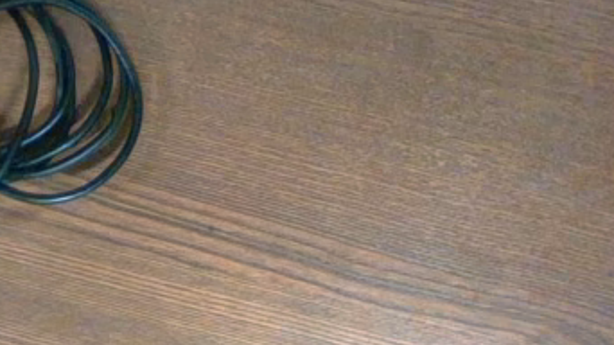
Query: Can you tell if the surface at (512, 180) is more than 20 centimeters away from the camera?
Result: yes
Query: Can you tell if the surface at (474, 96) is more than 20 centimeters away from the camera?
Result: yes
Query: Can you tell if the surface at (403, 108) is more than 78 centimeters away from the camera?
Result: no
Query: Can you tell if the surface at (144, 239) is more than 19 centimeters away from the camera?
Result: yes
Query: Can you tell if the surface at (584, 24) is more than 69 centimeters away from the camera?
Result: no
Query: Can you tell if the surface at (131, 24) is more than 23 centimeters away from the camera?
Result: yes
